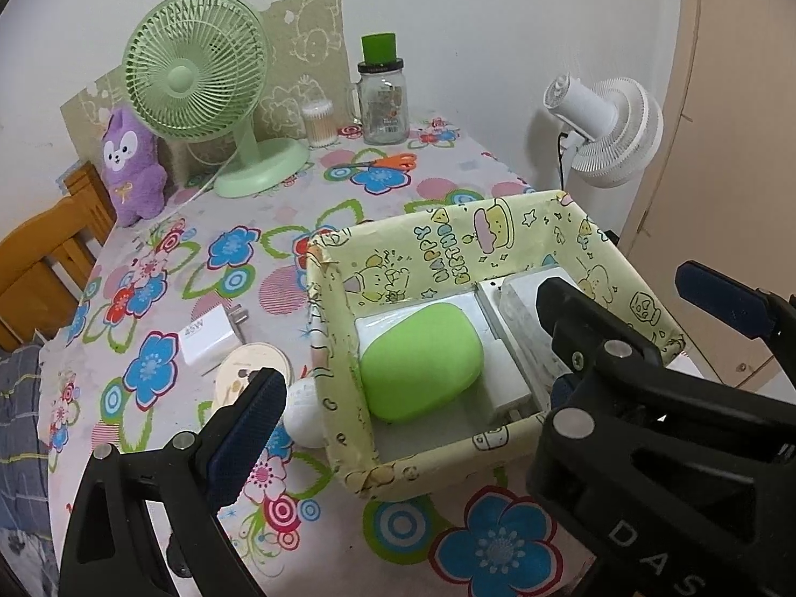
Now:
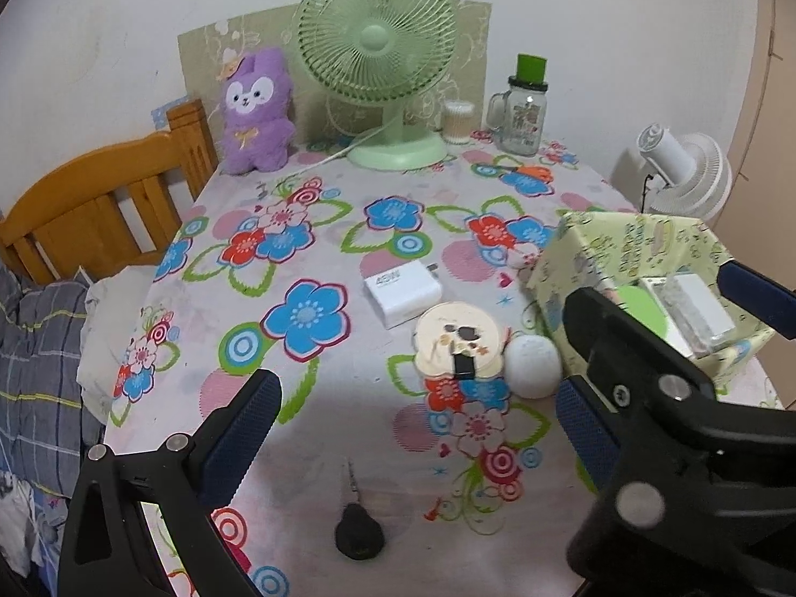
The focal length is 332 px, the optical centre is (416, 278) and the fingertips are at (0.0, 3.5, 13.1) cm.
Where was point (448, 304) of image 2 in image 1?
[246, 347]
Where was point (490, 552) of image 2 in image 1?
[274, 592]
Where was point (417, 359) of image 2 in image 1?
[213, 406]
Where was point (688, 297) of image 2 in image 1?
[526, 308]
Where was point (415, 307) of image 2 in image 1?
[215, 354]
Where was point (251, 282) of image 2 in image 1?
[120, 340]
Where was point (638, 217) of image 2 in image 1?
[434, 214]
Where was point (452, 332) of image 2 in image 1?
[243, 378]
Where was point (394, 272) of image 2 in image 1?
[199, 321]
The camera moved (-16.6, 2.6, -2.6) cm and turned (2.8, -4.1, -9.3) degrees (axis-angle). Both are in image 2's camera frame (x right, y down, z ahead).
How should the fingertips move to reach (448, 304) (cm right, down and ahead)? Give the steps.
In image 1: (246, 347)
Lens distortion: too large to triangulate
Depth ≈ 29.1 cm
Right of the camera = (x - centre x) · depth / focal length = (448 - 416) · 29.1 / 332 = 2.8 cm
Down from the camera = (y - centre y) · depth / focal length = (304 - 278) · 29.1 / 332 = 2.3 cm
From the fingertips = (right, down, depth) - fingertips = (2.8, 2.3, 29.1) - (0.0, 3.5, 13.1) = (2.8, -1.2, 16.0) cm
Between the fingers? no
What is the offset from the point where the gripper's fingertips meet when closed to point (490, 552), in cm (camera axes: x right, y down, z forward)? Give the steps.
In image 1: (274, 592)
Lens distortion: too large to triangulate
Depth ≈ 15.3 cm
Right of the camera ≈ 4.7 cm
Down from the camera ≈ 17.4 cm
From the fingertips = (right, down, depth) - fingertips = (4.7, 17.4, 15.3) - (0.0, 3.5, 13.1) = (4.7, 13.9, 2.2) cm
Between the fingers? no
